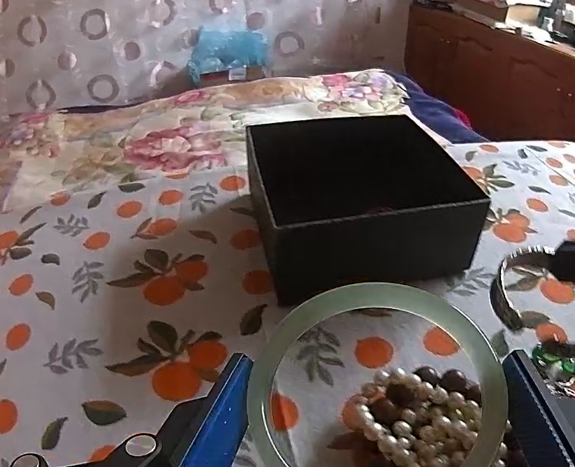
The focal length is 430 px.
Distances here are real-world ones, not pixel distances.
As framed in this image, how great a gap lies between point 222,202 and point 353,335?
0.157m

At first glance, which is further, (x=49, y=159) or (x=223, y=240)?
(x=49, y=159)

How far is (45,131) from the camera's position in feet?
3.826

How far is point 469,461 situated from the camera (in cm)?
9.2

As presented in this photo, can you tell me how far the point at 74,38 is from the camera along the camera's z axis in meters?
1.691

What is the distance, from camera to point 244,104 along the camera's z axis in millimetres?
1308

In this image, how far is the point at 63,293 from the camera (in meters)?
0.260

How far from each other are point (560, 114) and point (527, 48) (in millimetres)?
307

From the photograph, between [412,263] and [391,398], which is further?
[412,263]

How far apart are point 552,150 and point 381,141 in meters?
0.238

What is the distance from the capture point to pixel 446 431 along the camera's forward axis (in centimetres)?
15.3

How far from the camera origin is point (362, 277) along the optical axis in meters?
0.243

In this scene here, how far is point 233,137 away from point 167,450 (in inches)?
43.33

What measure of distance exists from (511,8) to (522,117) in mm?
492

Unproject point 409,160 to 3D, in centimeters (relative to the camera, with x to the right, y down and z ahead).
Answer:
(9.3, -5.7, 32.0)

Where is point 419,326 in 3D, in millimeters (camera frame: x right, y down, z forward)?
(74, 53, 231)

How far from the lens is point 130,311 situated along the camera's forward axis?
0.811 ft

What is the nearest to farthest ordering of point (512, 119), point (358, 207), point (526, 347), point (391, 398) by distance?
point (391, 398) < point (526, 347) < point (358, 207) < point (512, 119)

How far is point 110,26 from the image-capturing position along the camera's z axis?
67.86 inches

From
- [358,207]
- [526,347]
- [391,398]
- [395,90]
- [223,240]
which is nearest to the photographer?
[391,398]

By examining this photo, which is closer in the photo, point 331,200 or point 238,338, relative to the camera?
point 238,338

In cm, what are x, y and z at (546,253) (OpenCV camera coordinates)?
(12.8, 0.9, 18.6)

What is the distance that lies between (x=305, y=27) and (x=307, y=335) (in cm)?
206.5
